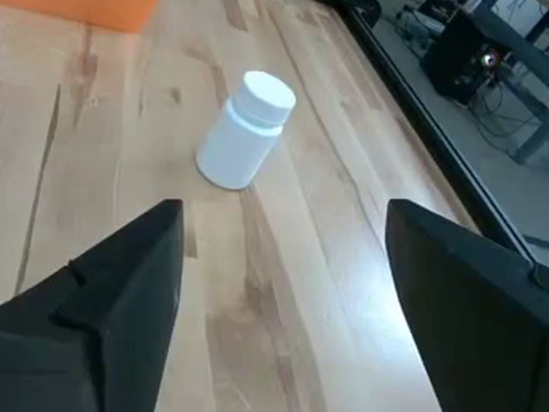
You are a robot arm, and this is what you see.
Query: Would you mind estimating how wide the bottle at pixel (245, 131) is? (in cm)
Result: 3.6 centimeters
